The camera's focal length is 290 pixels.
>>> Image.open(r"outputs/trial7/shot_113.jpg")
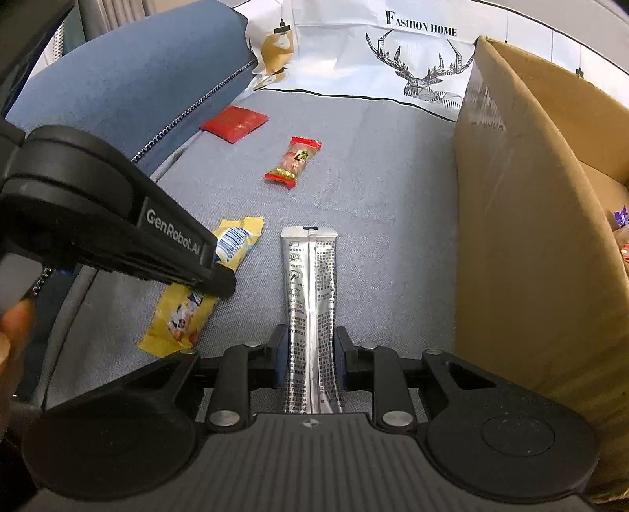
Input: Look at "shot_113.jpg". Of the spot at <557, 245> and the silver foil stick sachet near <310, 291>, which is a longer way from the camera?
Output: the silver foil stick sachet near <310, 291>
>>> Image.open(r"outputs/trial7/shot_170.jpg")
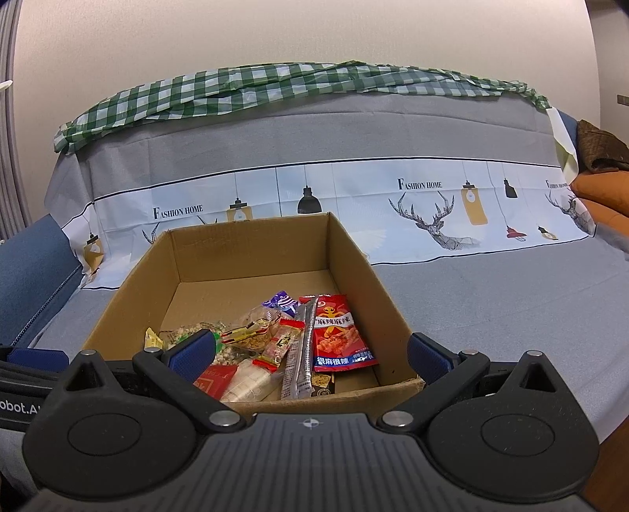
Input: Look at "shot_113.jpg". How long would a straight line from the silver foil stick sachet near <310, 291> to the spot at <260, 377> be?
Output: 81 millimetres
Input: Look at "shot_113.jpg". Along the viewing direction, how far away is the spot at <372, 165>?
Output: 261 millimetres
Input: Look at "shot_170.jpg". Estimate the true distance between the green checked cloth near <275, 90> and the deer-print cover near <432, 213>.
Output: 506 millimetres
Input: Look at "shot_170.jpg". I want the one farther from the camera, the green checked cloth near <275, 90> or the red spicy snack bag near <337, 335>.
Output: the green checked cloth
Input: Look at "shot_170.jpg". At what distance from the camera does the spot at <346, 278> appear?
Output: 401 millimetres
